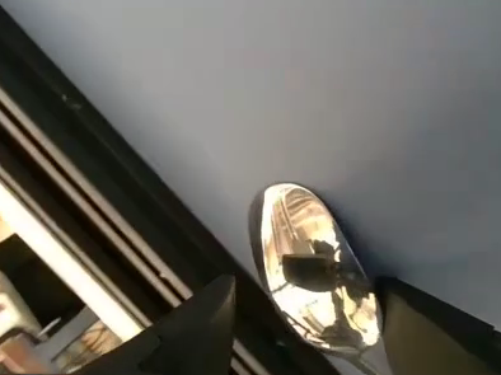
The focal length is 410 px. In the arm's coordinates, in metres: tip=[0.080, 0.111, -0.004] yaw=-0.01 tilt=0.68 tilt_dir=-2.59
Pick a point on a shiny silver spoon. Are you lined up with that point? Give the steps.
Shiny silver spoon: pixel (317, 282)
Going straight down, the gripper lands at: (306, 291)
Error right in the image ≈ 0.003 m
Error up in the image ≈ 0.005 m
Image right, in the arm's axes = (cos(yaw), sin(yaw)) = (cos(-0.01), sin(-0.01)) = (1.000, -0.010)
Image up, in the arm's axes = (-sin(yaw), cos(yaw)) = (0.010, 1.000)
Move = error right * image right + error up * image up = 0.003 * (1.000, -0.010) + 0.005 * (0.010, 1.000) = (0.003, 0.005) m
Target = tip + move = (0.080, 0.111) + (0.003, 0.005) = (0.083, 0.116) m
Length of the move = sqrt(0.003^2 + 0.005^2) = 0.006 m
Lined up (within 0.02 m)? 0.006 < 0.02, so yes
